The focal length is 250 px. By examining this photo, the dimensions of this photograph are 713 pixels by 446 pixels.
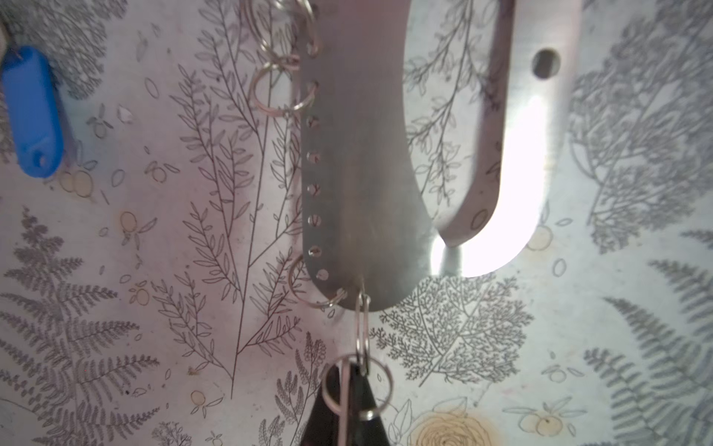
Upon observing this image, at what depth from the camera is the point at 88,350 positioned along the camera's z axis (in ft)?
0.428

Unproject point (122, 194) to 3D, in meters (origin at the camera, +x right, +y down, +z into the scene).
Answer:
(-0.096, -0.016, 0.108)

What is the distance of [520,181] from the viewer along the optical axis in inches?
3.46

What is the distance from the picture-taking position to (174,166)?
0.334ft

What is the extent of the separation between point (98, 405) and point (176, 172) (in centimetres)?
13.8

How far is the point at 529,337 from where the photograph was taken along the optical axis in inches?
4.00

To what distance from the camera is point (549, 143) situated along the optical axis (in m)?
0.084

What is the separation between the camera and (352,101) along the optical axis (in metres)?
0.086

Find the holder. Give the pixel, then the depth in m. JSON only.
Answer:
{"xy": [347, 154], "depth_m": 0.090}

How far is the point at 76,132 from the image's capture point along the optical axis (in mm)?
103

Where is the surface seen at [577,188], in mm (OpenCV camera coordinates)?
(81, -15, 87)

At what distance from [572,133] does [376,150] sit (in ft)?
0.215

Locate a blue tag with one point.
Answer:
(32, 111)

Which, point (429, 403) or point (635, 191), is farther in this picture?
point (429, 403)

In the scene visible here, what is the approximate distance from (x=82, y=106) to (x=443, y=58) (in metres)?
0.140

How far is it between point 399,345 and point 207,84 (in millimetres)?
125

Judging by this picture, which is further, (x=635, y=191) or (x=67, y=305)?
(x=67, y=305)

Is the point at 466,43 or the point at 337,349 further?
the point at 337,349

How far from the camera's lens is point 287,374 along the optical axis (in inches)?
4.69

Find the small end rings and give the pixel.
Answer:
(357, 380)
